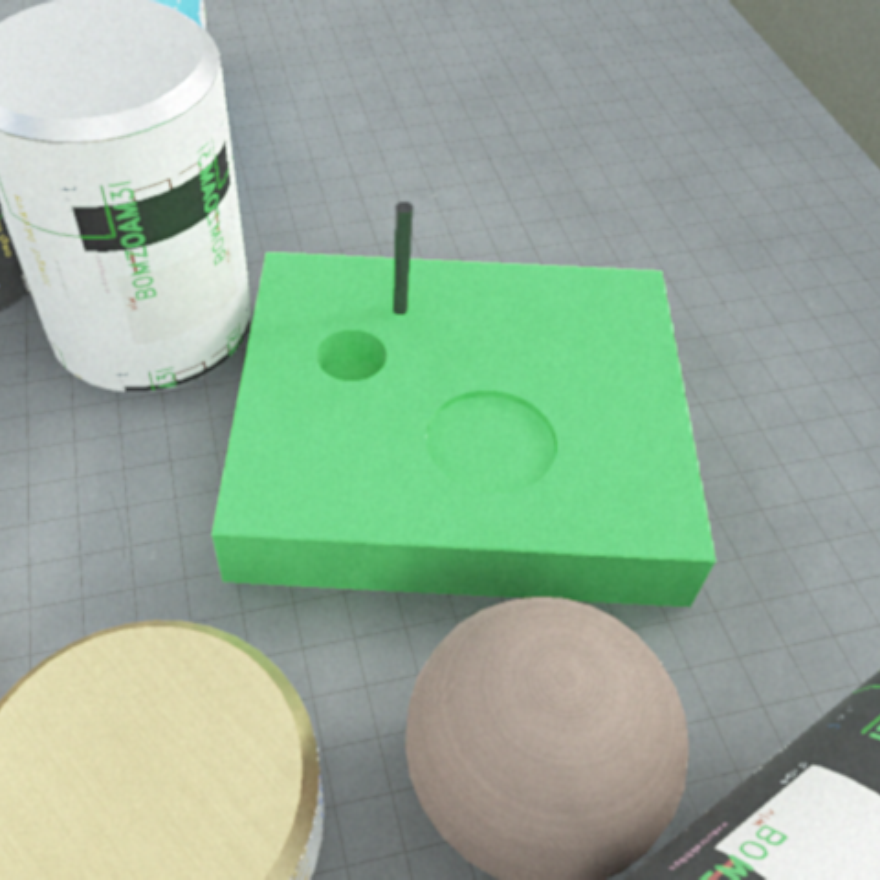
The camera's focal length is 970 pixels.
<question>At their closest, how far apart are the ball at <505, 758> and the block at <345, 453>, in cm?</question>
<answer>roughly 2.4 cm</answer>
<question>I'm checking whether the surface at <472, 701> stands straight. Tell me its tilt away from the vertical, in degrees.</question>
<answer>roughly 53 degrees</answer>
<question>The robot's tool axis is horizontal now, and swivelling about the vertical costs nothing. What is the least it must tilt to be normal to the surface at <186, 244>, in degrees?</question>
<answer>roughly 0 degrees</answer>
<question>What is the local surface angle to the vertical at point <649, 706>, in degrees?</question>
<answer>roughly 54 degrees</answer>
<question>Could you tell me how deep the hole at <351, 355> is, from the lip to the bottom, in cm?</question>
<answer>roughly 1.4 cm</answer>
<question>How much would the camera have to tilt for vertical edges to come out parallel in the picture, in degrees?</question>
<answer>roughly 51 degrees</answer>
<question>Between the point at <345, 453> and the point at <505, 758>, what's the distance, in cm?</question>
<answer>roughly 11.6 cm</answer>
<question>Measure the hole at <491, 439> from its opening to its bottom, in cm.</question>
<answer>roughly 0.3 cm</answer>
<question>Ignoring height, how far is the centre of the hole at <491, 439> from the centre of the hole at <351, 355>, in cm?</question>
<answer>roughly 5.6 cm</answer>
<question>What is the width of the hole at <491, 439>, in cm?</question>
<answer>roughly 4.1 cm</answer>
